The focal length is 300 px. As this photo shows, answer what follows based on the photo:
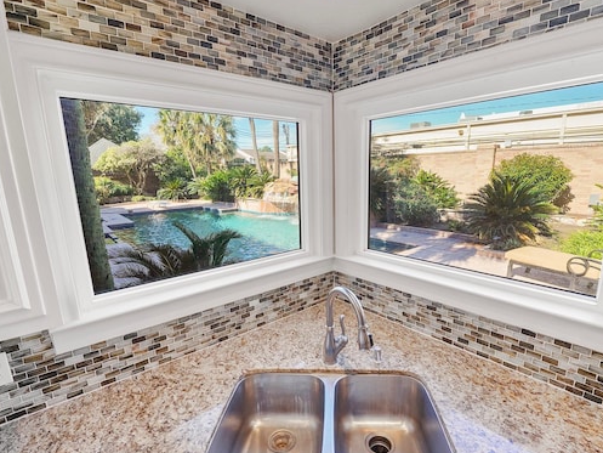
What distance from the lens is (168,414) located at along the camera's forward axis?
3.29 ft

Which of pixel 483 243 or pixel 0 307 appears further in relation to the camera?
pixel 483 243

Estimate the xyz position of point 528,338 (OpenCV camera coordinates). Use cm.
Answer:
(84, 42, 105)

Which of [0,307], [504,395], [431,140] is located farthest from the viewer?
[431,140]

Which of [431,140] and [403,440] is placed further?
[431,140]

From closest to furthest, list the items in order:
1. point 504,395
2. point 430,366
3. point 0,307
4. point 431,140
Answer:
point 0,307, point 504,395, point 430,366, point 431,140

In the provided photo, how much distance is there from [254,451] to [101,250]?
942 millimetres

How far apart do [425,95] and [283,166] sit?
773mm

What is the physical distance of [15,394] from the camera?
3.24 feet

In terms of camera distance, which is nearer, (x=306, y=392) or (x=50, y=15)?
(x=50, y=15)

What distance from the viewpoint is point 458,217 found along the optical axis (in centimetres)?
135

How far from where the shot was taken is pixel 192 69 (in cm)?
122

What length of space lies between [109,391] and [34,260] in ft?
1.80

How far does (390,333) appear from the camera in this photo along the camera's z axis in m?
1.41

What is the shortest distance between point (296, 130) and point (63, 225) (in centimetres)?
112

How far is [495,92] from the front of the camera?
3.67 feet

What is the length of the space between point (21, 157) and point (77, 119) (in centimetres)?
32

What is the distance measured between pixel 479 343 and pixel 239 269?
3.71ft

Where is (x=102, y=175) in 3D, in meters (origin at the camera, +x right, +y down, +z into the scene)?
(-0.72, -0.18, 1.16)

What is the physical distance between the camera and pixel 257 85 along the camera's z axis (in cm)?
139

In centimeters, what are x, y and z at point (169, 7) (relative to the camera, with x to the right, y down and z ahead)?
(-47, -79, 116)

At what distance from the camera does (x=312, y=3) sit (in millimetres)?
1244

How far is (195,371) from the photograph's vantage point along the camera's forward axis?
122cm
